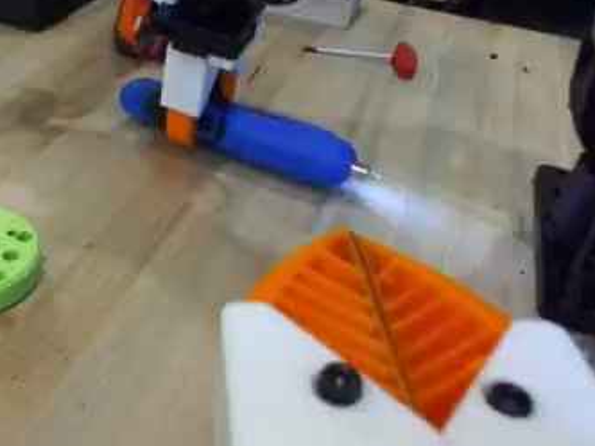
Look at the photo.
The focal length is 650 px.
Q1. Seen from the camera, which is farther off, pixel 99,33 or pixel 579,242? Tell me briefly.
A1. That's pixel 99,33.

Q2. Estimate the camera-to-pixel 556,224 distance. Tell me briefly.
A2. Roughly 50.2 centimetres.

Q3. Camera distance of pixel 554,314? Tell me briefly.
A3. It's about 44.3 centimetres away.

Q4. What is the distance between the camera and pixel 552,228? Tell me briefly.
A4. It's about 50.4 centimetres away.

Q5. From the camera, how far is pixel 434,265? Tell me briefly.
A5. Its depth is about 47.2 centimetres.

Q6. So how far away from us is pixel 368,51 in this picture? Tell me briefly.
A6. 78.2 centimetres, roughly.

